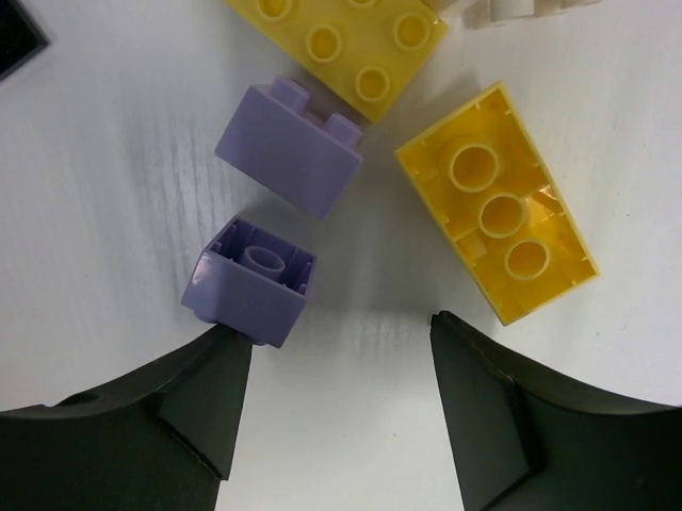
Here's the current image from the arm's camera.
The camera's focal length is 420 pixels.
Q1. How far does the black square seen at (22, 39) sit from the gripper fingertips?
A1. 4.9 inches.

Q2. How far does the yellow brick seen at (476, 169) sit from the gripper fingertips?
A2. 2.7 inches.

